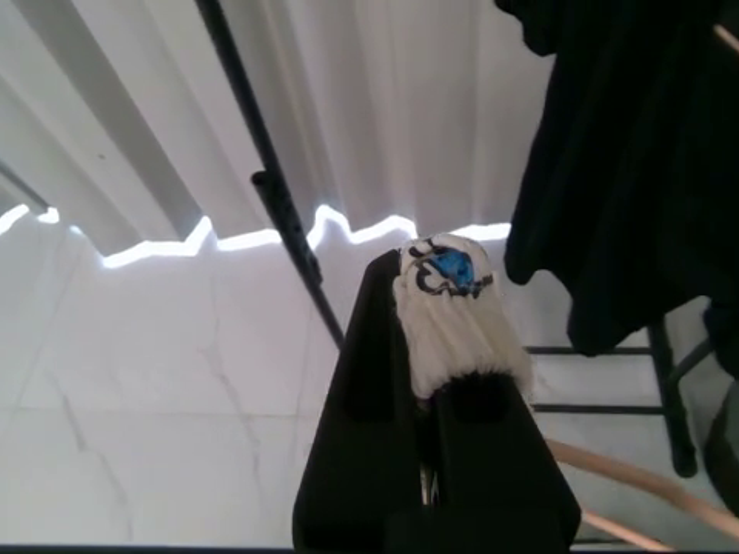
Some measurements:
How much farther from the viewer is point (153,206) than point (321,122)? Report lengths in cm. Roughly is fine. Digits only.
25

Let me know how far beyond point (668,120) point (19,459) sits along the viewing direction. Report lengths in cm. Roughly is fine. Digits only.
71

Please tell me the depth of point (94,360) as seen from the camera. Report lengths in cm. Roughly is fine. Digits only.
134

